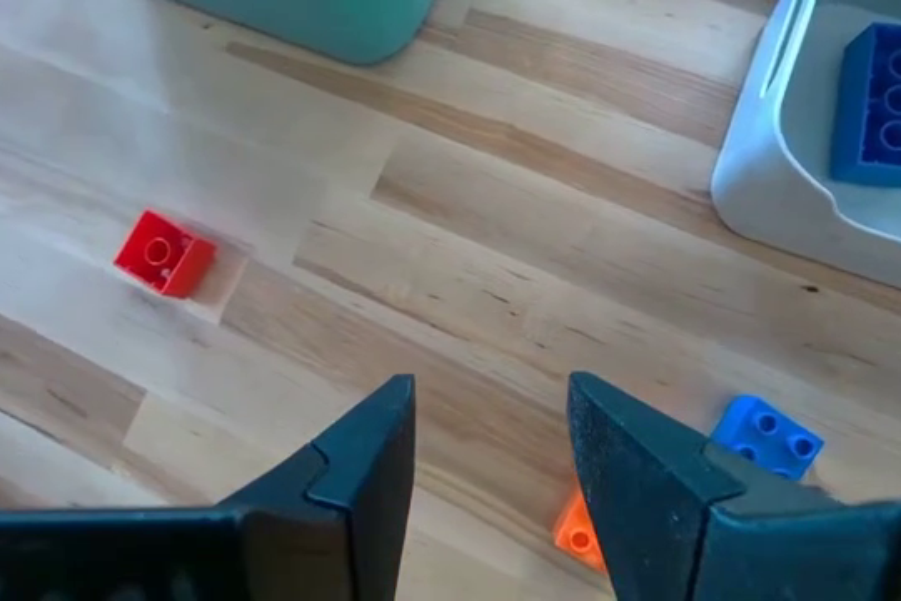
The blue block near (x=766, y=434) is positioned to the gripper's right.
The fingertips will meet the orange block near (x=574, y=535) after a gripper-frame move of 4.3 centimetres to the right, 11.5 centimetres down and 8.2 centimetres forward.
Only counting the approach direction, the red cube near (x=162, y=254) is forward of the fingertip plane by 16.5 centimetres.
Along where the gripper points, the separation between its tips and the blue block near (x=766, y=434) is 9.3 centimetres.
To line the gripper up with the blue block near (x=766, y=434) in its own frame, it must move 7.3 centimetres down.
For the fingers to line up with the red cube near (x=162, y=254), the hand should shift 15.3 centimetres to the left.
